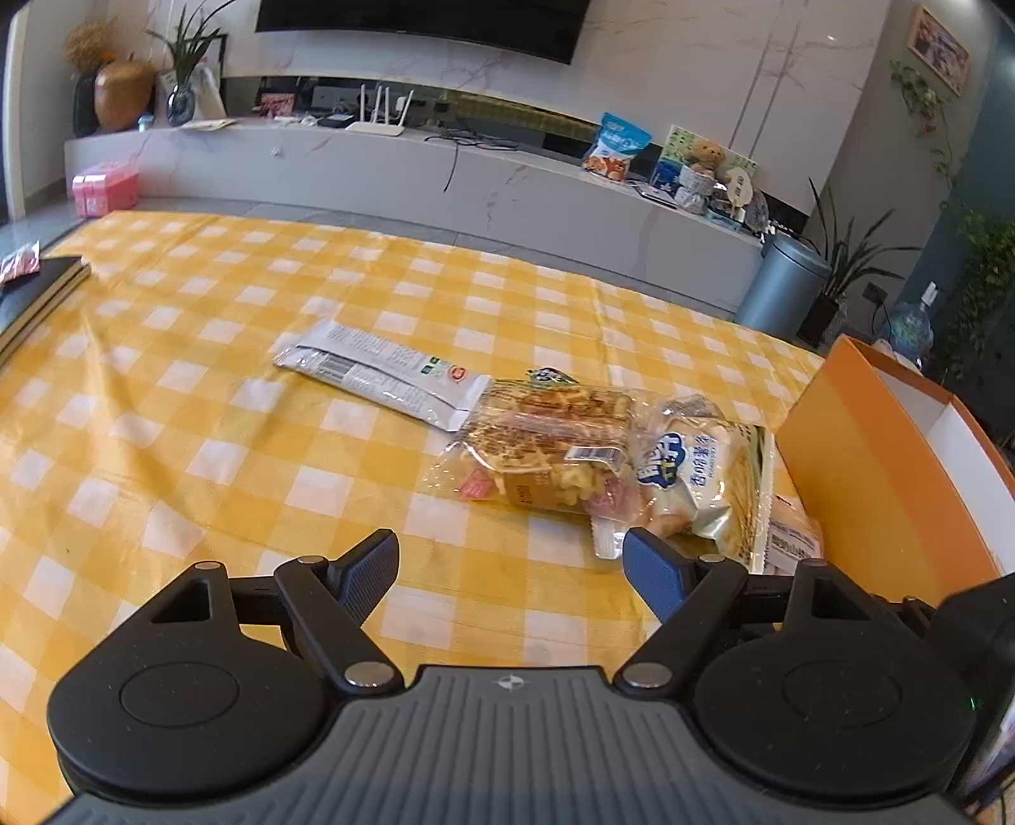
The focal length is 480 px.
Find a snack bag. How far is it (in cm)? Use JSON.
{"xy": [533, 445], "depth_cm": 23.3}
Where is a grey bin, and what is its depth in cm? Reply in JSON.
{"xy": [791, 276], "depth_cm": 136.0}
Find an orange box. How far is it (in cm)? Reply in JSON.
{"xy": [907, 488], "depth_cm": 21.4}
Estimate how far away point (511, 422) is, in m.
0.247
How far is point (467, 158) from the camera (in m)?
1.366
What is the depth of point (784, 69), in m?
1.198
